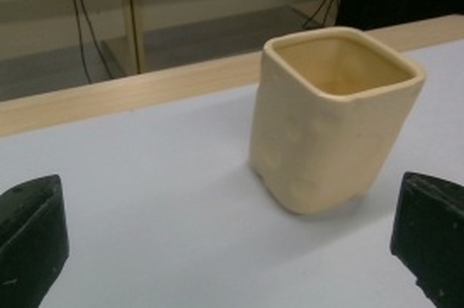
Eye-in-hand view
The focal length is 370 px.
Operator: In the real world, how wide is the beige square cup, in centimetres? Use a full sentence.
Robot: The real-world width of the beige square cup is close to 10 centimetres.
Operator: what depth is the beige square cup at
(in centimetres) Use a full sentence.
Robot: Seen from the camera, the beige square cup lies at a depth of 22 centimetres.
